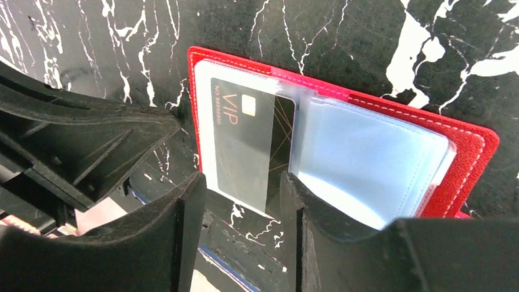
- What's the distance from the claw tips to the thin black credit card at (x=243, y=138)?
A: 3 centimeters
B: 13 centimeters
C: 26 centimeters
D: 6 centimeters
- A
